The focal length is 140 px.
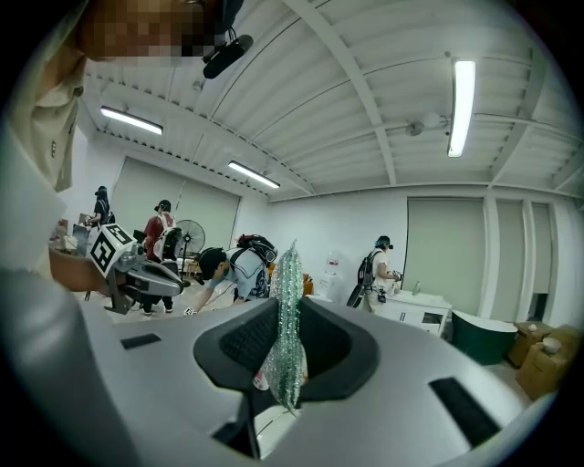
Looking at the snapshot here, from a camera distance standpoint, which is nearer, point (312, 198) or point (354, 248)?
point (354, 248)

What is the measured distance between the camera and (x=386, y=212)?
7.682ft

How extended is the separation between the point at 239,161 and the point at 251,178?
2.665 ft

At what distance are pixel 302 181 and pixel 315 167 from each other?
1.924 ft

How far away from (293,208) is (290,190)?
551 millimetres

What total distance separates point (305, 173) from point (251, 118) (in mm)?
1596

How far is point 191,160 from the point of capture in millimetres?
2669

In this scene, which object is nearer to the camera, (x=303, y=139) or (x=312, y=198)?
(x=303, y=139)

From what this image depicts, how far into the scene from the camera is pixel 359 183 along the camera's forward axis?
8.542 feet

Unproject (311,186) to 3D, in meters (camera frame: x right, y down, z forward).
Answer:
(0.436, -1.128, 3.305)

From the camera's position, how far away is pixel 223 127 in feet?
5.477

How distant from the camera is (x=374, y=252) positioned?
1.877 m

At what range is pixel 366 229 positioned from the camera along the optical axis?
2552 mm

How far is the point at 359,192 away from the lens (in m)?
2.774

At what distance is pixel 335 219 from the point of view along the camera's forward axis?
304.0cm

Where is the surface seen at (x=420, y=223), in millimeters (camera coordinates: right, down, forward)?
(2245, -141, 1938)

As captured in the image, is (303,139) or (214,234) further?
(214,234)
